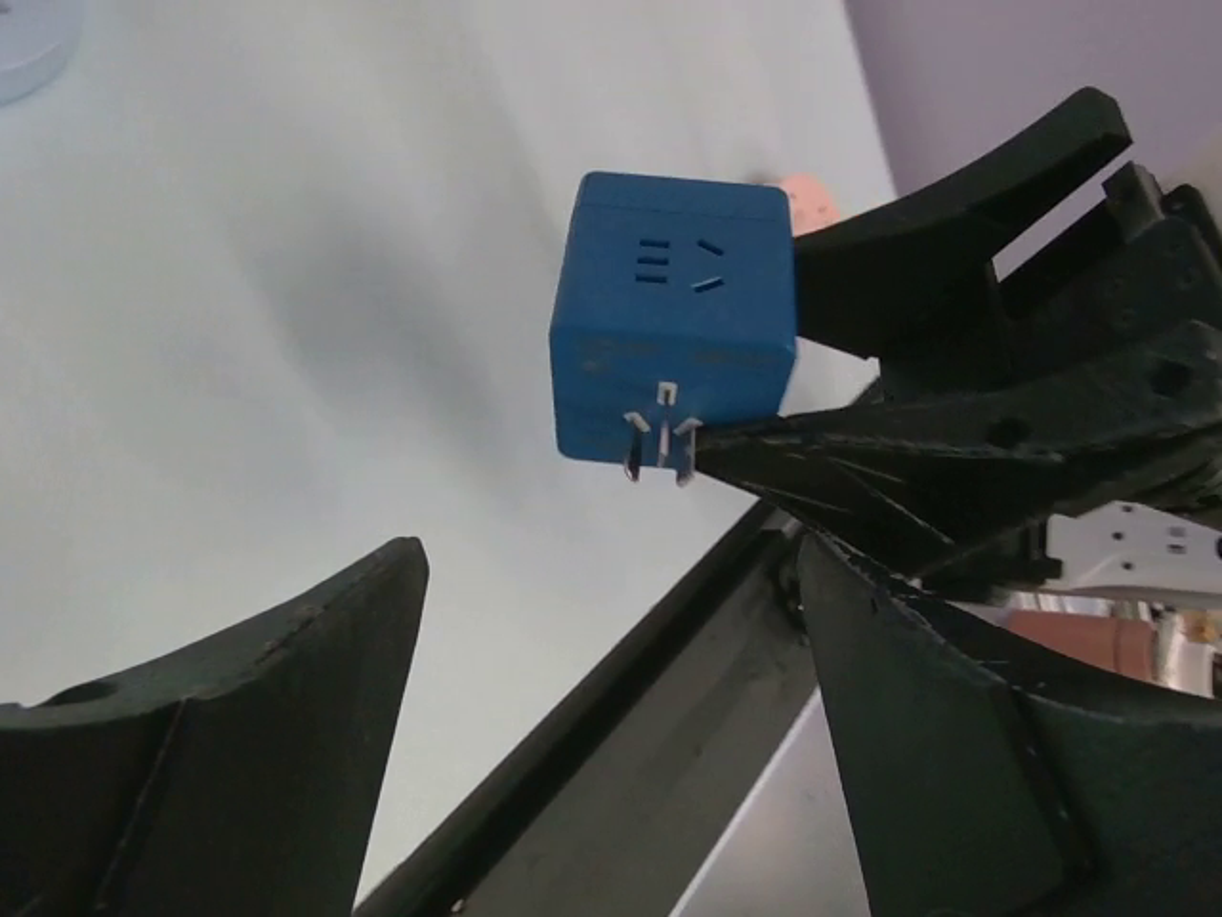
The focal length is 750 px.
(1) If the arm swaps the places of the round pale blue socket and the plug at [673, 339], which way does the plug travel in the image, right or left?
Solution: left
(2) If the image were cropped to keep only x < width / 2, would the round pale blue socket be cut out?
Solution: no
